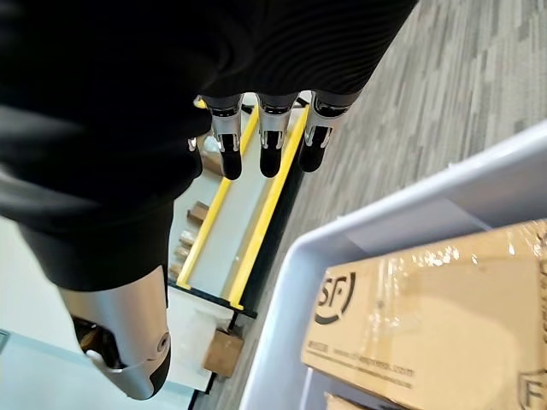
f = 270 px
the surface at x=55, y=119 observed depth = 4 centimetres
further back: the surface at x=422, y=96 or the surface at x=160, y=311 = The surface at x=422, y=96
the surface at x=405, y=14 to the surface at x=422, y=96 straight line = 102 centimetres
